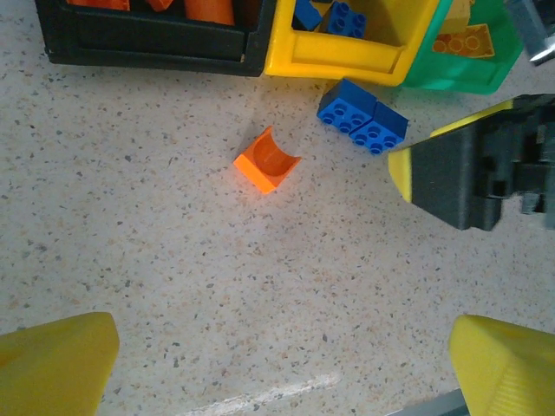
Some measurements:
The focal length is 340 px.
[request] If you faced the camera, which of your ears, left or right, would be farther from the green container at 460,74?
[reply] Right
[request] Suppose the lens faces south horizontally: is the black container at 147,43 more to the east or west of the image centre?
[reply] East
